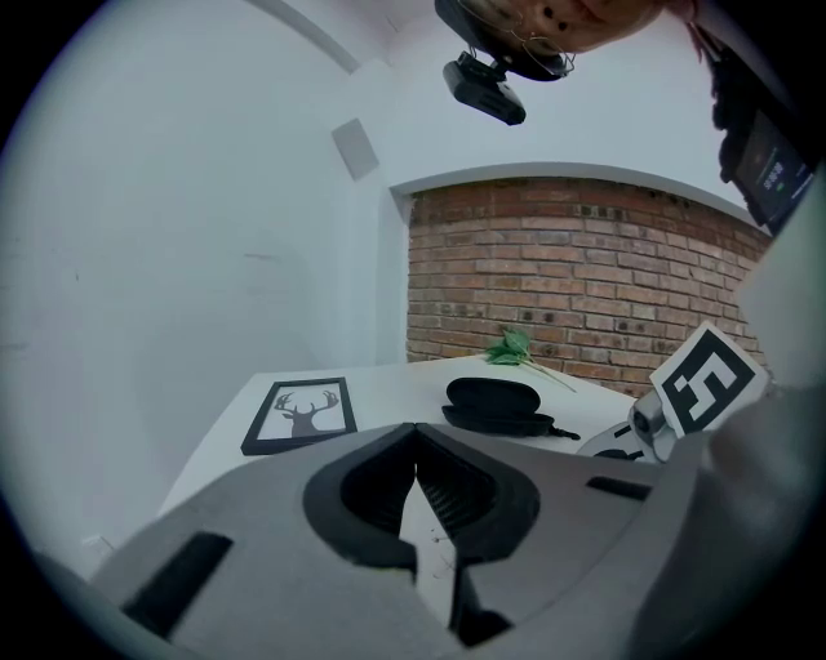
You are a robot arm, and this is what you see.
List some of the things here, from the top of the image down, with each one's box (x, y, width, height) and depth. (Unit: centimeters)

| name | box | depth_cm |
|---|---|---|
| green artificial plant | [485, 329, 91, 63] | 53.9 |
| black picture frame | [240, 378, 118, 78] | 18.2 |

